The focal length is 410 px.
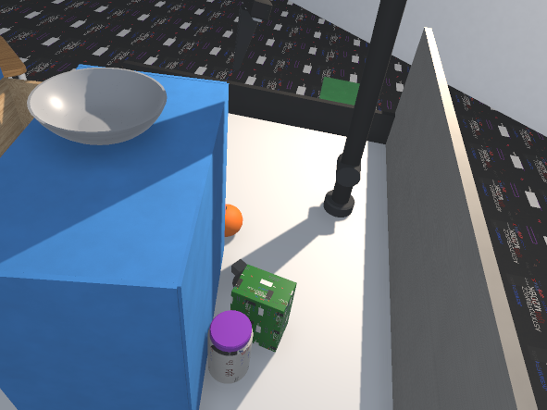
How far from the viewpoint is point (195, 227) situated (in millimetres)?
448

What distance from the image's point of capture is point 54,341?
18.02 inches

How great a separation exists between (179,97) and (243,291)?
335mm

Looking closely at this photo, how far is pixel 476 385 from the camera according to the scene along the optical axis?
454 millimetres

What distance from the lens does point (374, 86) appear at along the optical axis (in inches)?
32.51

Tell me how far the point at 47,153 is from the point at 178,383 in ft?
1.049

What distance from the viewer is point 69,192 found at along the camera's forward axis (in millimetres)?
462

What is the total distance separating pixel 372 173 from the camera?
1.220 m

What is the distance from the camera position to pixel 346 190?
102.2 centimetres

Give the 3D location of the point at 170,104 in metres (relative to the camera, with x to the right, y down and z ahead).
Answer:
(-0.148, -0.147, 0.609)

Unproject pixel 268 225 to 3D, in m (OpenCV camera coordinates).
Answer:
(-0.009, 0.050, 1.028)

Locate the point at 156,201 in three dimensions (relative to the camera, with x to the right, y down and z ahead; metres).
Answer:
(-0.127, -0.004, 0.465)

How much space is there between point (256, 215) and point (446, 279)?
0.547m

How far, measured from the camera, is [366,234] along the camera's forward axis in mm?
1037

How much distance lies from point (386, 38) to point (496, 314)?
53.5cm

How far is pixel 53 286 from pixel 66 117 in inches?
9.91

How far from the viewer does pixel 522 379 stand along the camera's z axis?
1.284ft

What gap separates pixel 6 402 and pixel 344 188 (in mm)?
771
